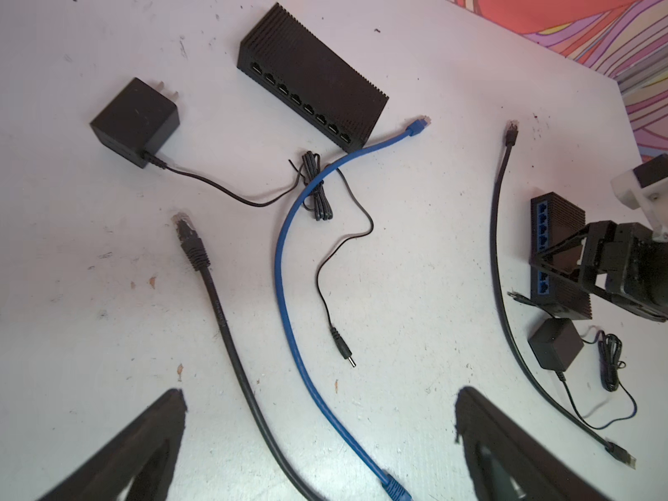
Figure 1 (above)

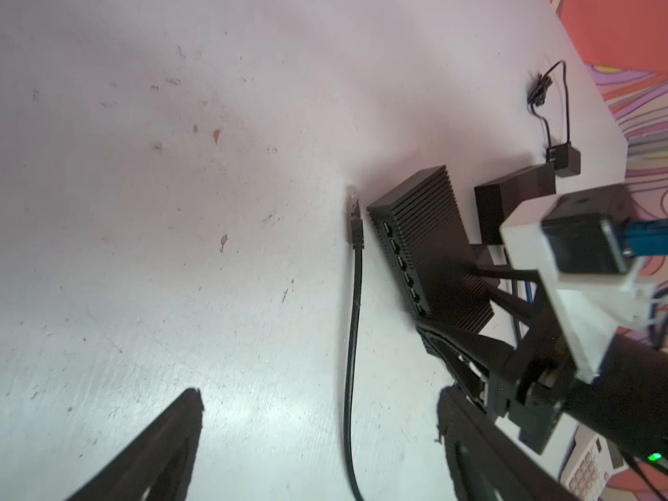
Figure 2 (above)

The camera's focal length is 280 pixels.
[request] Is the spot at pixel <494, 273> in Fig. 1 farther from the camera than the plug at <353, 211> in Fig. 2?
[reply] Yes
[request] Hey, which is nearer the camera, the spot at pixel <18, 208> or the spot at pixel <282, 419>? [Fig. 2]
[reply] The spot at pixel <18, 208>
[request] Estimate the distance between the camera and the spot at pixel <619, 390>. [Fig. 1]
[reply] About 38.8 cm
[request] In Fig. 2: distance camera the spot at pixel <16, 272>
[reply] About 12.6 cm
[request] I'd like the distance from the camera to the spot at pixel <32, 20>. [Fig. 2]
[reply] About 12.6 cm
